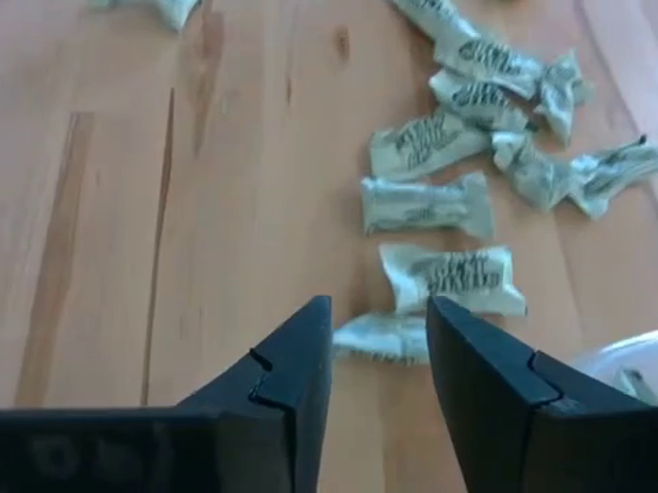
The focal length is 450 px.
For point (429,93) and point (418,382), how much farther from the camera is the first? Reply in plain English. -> The offset in depth of point (429,93) relative to point (418,382) is 5.1 cm.
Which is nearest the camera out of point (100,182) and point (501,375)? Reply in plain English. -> Depth-wise, of point (100,182) and point (501,375), the nearer is point (501,375).
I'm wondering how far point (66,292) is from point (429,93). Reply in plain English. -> The actual distance between point (429,93) and point (66,292) is close to 18.4 cm.
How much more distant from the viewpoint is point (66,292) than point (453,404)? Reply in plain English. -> Along the depth axis, point (66,292) lies beyond point (453,404) by 8.8 cm.
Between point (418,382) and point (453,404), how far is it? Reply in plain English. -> A string stretched from point (453,404) to point (418,382) would measure 8.4 cm.
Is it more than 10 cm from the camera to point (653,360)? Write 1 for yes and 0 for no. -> 1
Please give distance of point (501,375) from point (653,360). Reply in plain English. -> From point (501,375) to point (653,360) it is 15.2 cm.
